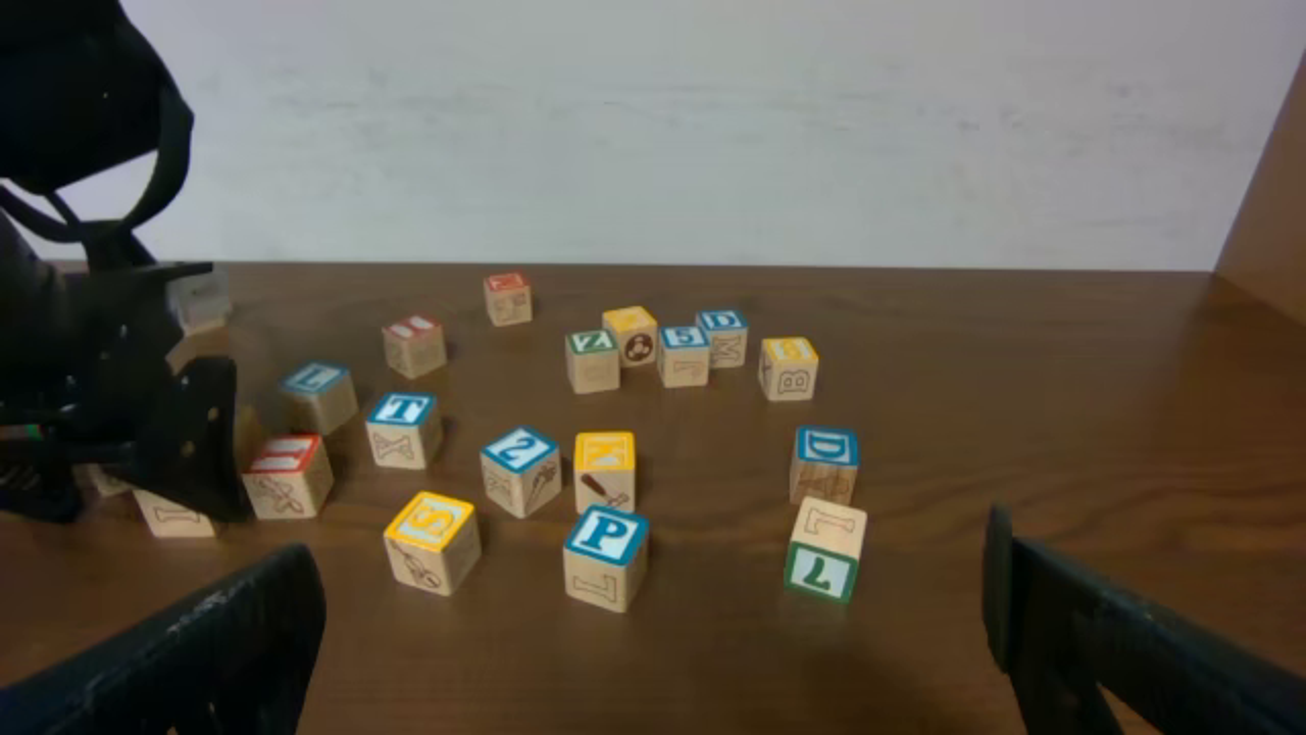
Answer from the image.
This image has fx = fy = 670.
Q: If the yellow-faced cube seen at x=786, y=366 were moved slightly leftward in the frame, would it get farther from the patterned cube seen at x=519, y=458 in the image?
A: No.
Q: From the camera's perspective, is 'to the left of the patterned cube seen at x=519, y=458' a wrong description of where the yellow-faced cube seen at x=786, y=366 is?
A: Yes.
